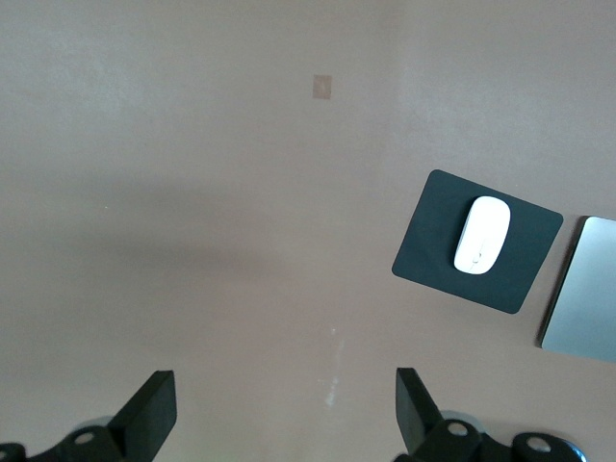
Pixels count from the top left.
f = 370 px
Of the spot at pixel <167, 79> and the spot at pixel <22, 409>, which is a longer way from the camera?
the spot at pixel <22, 409>

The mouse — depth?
51.6cm

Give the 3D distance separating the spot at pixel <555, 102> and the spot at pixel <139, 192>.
58.3cm

